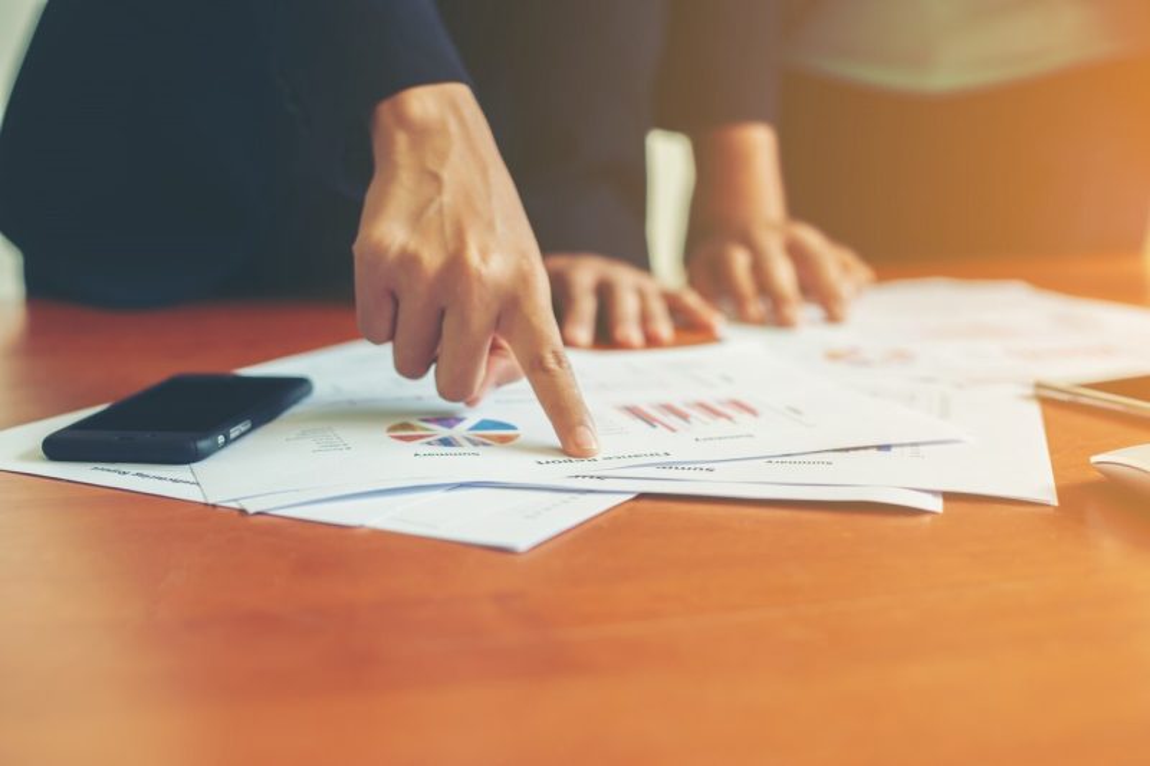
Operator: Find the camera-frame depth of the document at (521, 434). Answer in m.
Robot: roughly 0.59 metres
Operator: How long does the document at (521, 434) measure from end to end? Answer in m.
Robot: roughly 0.31 metres
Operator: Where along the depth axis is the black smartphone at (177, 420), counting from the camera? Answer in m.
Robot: roughly 0.58 metres
